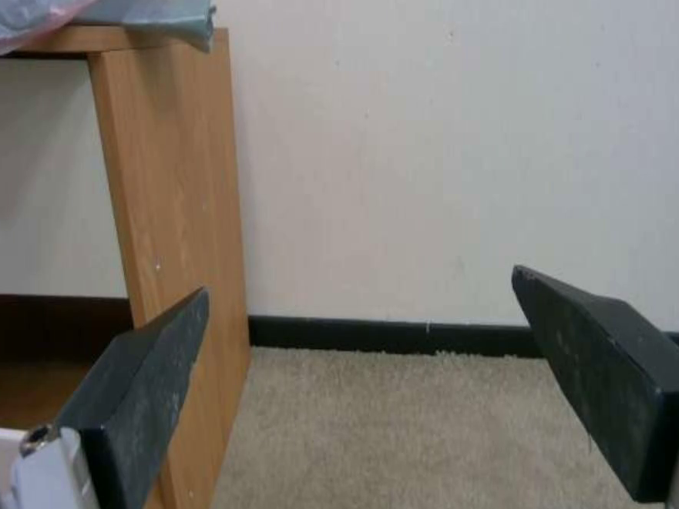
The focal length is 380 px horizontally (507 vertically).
**Which has the larger depth value, the bag @ (55, 4) or the point at (12, 403)? Format: JSON**
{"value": "point at (12, 403)"}

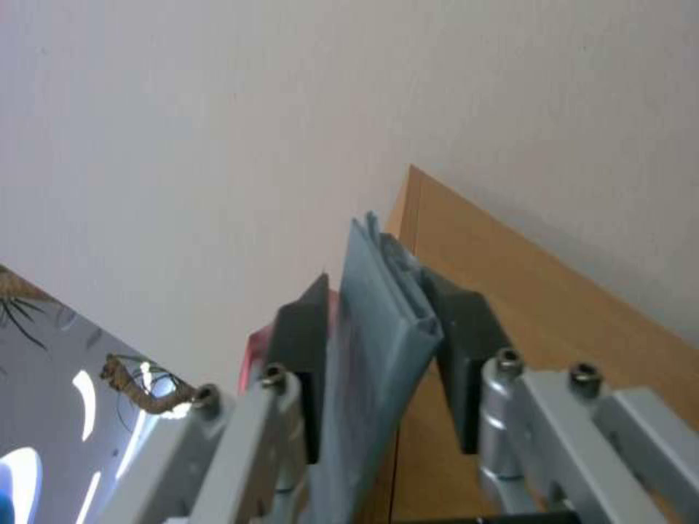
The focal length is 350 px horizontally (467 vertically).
**Which has the larger depth value, the point at (87, 132) or the point at (452, 117)? Format: JSON**
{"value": "point at (87, 132)"}

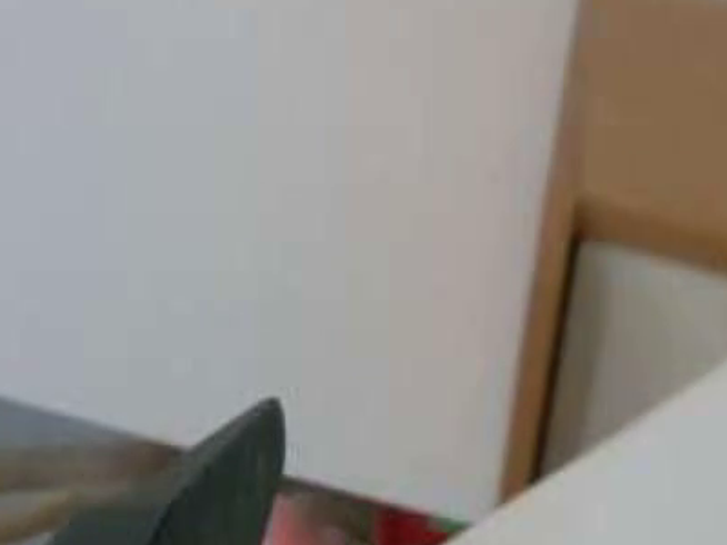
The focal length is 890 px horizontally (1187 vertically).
**Which has the larger depth value, the point at (424, 178) or the point at (600, 22)? Format: JSON**
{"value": "point at (424, 178)"}

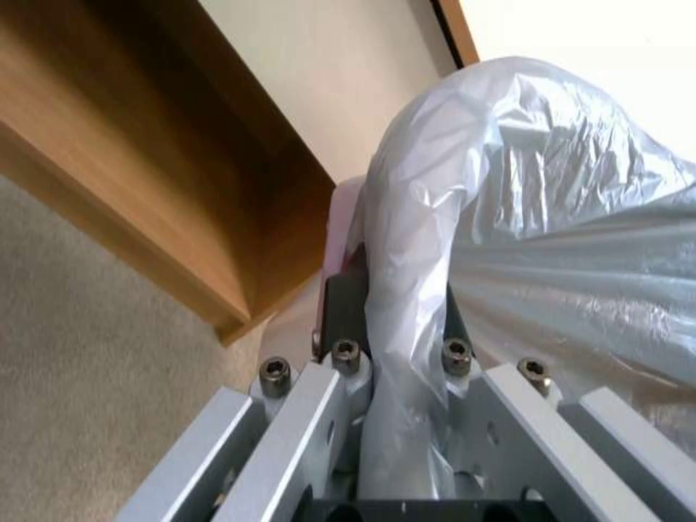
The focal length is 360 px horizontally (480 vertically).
**Which has the larger depth value, the table @ (167, 188) or the point at (38, 424)? Format: JSON**
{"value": "table @ (167, 188)"}

